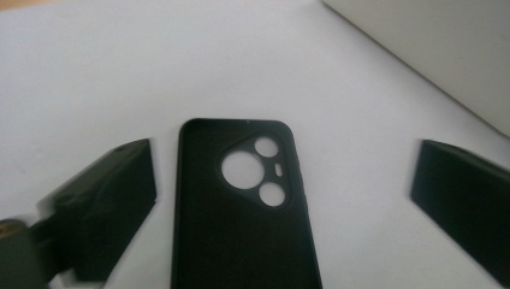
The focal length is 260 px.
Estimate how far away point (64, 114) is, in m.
0.174
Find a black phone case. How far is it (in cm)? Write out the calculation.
Location: (243, 241)
Edges: (176, 204), (306, 204)
Apparent size = 306 - 176 = 130 px
Real size ≈ 8.1 cm
Distance = focal length * real size / apparent size = 260 * 8.1 / 130 = 16.2 cm
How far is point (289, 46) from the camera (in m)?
0.261
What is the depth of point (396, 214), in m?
0.182
